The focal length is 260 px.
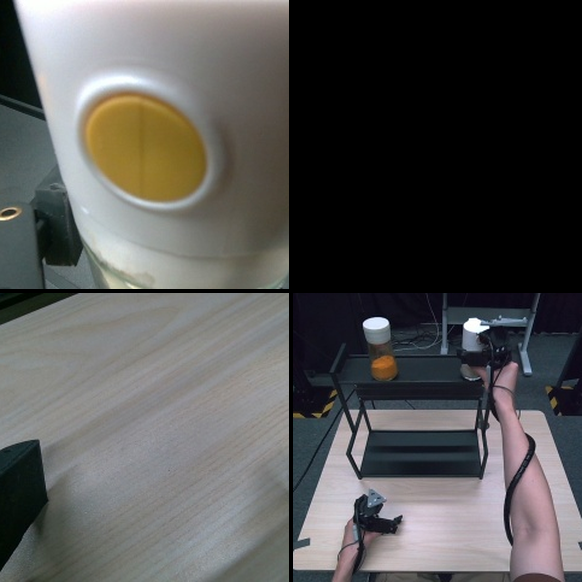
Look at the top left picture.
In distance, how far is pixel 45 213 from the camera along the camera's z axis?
0.249 ft

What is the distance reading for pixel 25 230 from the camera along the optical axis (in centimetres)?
6.5

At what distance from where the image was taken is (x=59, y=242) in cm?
7.7

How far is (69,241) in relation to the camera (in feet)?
0.252

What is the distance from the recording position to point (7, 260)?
0.185 ft
